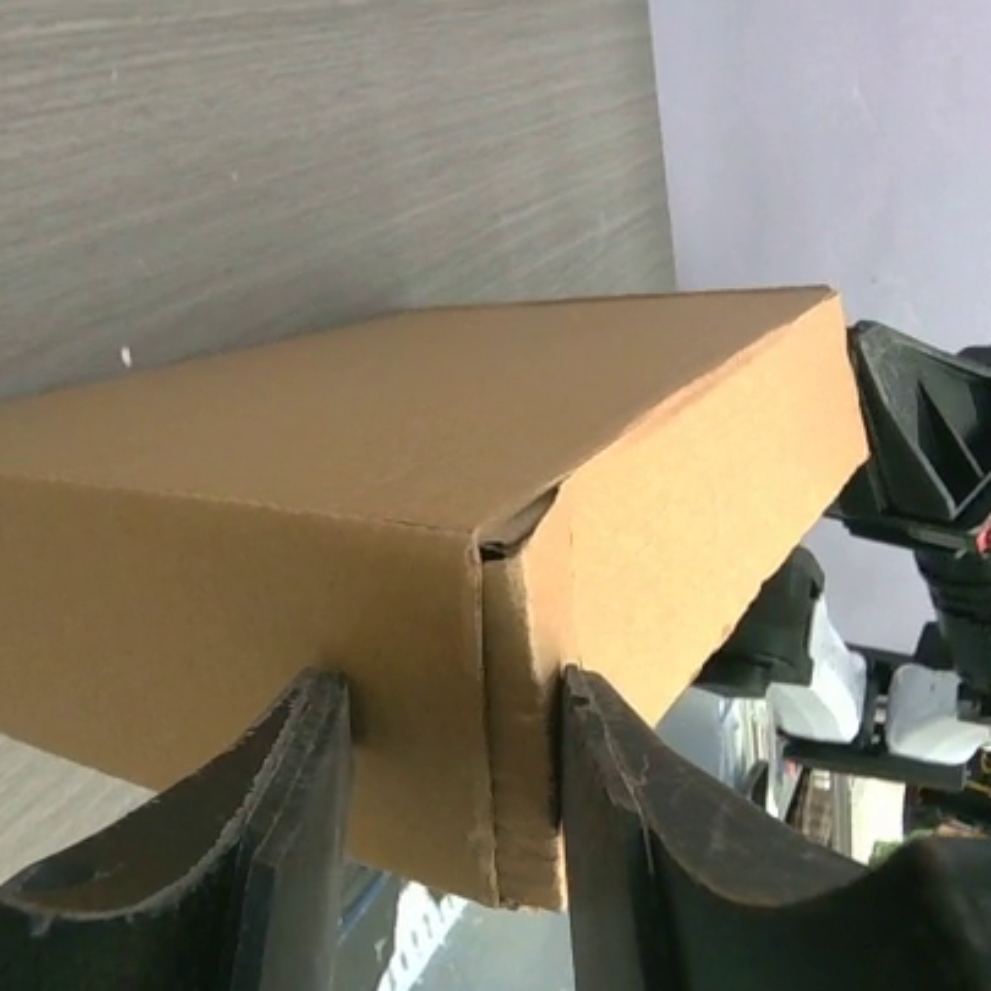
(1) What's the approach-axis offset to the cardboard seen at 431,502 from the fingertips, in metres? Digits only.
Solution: 0.011
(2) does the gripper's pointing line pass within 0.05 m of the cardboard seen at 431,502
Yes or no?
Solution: yes
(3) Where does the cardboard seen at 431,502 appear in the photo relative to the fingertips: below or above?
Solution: above
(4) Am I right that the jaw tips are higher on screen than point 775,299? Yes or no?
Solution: no
